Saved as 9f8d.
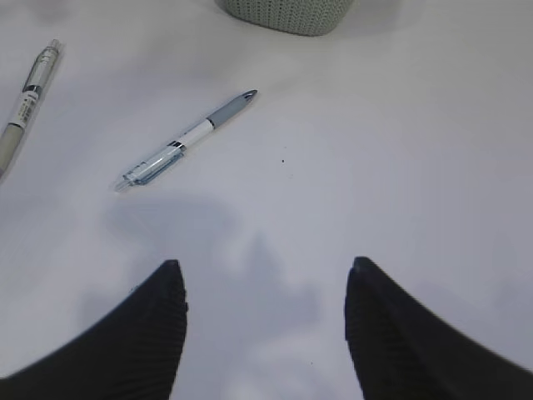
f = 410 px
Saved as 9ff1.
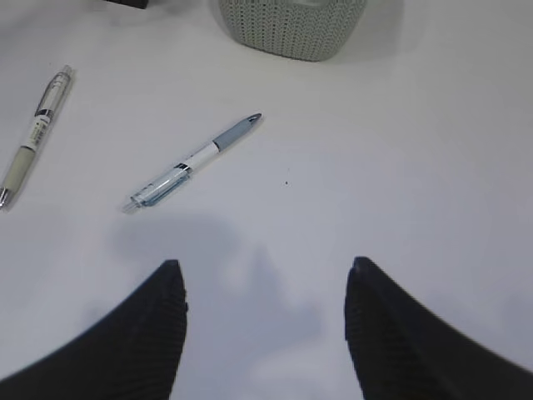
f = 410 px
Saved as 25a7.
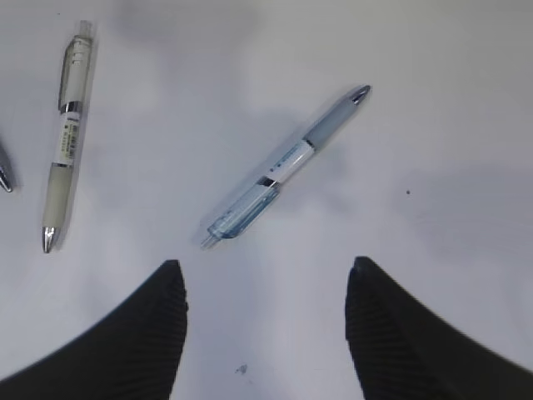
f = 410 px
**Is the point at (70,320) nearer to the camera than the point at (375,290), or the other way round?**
The point at (375,290).

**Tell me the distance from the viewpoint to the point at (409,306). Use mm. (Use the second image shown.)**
Around 89 mm.

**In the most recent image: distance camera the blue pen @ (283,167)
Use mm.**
Around 252 mm.

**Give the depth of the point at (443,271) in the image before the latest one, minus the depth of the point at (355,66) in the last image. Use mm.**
58 mm.

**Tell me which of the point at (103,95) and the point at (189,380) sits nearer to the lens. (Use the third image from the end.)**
The point at (189,380).

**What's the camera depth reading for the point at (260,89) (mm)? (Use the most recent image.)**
Around 267 mm.

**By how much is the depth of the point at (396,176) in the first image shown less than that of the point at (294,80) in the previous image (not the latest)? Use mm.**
60 mm.

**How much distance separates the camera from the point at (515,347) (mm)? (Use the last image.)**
Around 251 mm.

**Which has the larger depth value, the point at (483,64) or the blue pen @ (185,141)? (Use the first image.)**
The point at (483,64).

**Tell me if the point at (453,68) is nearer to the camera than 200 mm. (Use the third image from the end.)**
No.

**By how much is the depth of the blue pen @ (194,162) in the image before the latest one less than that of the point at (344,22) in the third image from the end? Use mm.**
76 mm.

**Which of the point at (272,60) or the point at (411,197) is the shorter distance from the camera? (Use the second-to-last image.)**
The point at (411,197).

